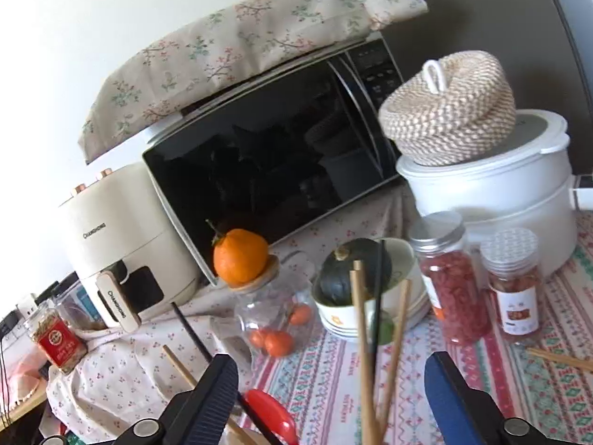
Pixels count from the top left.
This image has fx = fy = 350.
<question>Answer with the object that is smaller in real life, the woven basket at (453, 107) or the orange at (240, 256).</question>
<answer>orange</answer>
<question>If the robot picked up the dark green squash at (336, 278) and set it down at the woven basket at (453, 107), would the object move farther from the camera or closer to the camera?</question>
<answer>closer</answer>
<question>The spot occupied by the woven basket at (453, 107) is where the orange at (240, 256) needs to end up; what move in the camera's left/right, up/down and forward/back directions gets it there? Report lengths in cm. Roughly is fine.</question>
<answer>right 24, up 14 and back 15</answer>
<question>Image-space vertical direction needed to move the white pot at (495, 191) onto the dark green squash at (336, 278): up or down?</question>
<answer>down</answer>
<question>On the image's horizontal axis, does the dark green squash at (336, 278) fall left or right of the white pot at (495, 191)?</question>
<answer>left</answer>
